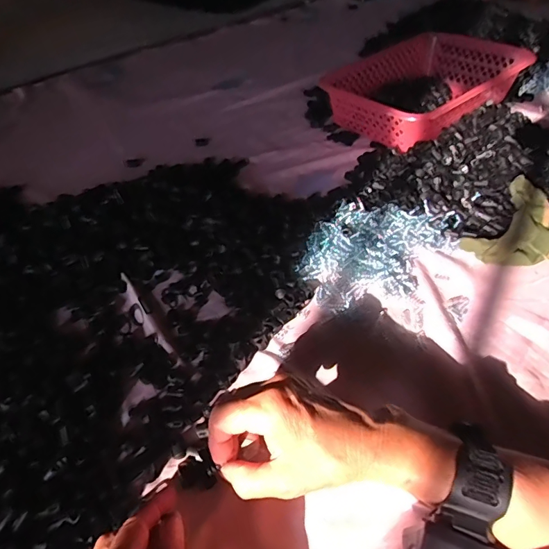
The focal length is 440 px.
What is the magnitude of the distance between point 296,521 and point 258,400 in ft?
0.364

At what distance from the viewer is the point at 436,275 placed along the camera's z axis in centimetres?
50.7

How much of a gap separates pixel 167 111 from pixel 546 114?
2.166ft

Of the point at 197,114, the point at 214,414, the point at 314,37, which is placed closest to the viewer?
the point at 214,414

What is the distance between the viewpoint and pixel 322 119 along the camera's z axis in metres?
0.781

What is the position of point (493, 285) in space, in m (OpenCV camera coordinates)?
(0.238, 0.013, 0.485)

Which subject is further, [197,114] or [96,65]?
[96,65]

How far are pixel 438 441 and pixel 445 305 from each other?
0.200 metres

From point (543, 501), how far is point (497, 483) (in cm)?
3.2

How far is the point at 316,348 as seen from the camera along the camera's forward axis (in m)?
0.446

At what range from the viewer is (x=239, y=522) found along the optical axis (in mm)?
328

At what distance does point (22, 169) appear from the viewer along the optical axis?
725 mm

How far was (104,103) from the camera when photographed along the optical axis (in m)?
0.888

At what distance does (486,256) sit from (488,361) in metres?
0.135

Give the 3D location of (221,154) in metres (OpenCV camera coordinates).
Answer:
(-0.089, -0.196, 0.723)

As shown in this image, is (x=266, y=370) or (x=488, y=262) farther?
(x=488, y=262)

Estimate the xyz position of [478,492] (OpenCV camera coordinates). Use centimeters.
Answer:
(13.2, 14.2, 28.3)

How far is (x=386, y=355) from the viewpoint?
0.436 meters

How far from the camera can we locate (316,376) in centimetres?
42.2

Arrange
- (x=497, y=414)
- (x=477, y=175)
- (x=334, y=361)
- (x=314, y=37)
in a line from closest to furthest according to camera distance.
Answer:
(x=497, y=414) < (x=334, y=361) < (x=477, y=175) < (x=314, y=37)

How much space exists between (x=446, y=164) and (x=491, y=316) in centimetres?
22.5

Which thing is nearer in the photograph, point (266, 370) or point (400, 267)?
point (266, 370)

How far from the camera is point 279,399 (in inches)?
11.65
